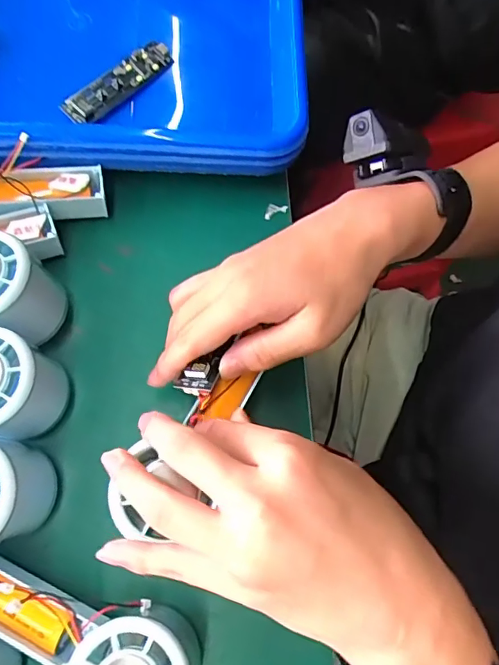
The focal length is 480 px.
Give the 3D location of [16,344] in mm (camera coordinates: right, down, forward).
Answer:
(-126, 7, 262)

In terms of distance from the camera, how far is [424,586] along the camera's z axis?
0.20 m

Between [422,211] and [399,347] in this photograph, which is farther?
[399,347]

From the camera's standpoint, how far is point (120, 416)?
1.032 ft

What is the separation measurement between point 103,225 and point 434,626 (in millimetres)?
309

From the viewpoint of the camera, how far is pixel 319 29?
0.51 metres

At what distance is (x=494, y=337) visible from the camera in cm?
27.5

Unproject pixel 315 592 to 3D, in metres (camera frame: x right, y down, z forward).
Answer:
(0.026, 0.102, 0.189)

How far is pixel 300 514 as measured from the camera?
0.19 metres

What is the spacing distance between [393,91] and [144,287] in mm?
378

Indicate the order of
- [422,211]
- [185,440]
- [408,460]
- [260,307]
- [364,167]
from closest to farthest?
[185,440], [260,307], [422,211], [364,167], [408,460]

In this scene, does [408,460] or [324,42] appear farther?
[324,42]

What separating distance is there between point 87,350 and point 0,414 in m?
0.08

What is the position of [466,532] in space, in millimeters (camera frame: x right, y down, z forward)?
(131, 121, 291)

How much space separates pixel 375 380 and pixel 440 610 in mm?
287

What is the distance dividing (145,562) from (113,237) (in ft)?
0.73

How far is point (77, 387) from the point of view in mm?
311

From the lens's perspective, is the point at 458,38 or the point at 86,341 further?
the point at 458,38

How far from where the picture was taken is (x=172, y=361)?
277mm

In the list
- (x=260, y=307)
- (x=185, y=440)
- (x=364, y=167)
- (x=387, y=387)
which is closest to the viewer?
(x=185, y=440)

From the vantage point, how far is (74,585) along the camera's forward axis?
0.906 feet

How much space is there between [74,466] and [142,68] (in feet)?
0.93

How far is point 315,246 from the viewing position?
259 mm
